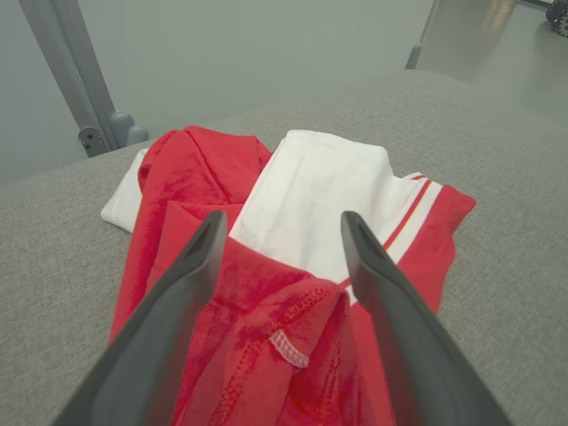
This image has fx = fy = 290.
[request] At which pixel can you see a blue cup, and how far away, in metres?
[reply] I can't find the blue cup in this picture.
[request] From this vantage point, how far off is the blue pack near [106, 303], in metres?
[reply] I don't see a blue pack.
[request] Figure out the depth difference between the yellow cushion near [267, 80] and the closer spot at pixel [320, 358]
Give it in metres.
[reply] This photo doesn't show any yellow cushion.
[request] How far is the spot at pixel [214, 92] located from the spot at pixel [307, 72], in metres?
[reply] Roughly 0.273 m in a straight line.
